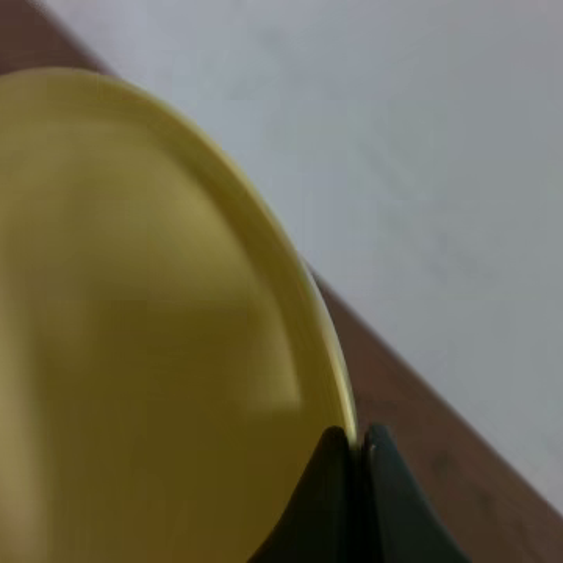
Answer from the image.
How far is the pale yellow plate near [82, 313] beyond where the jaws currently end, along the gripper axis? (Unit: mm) 49 mm
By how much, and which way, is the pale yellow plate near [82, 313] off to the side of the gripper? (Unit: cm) Left by 7.1 cm
